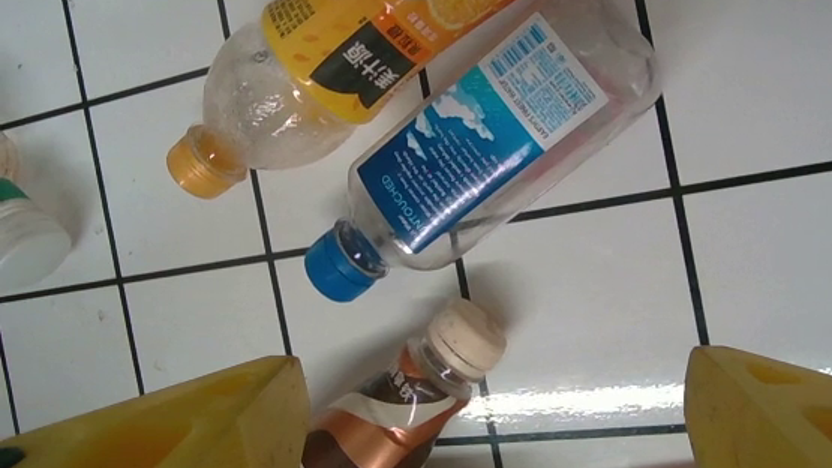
Align with the orange juice bottle at (398, 8): left or right?
Left.

If the end effector travels 10 cm straight along where it's pointed, does it stop short of the orange juice bottle at (398, 8)?
Yes.

Measure the gap from the fingertips to the blue-labelled bottle at (480, 135).
12.2 cm.

For alignment with the orange juice bottle at (398, 8), how much vertical motion in the tool frame does the gripper need?
Up by 2.7 cm.

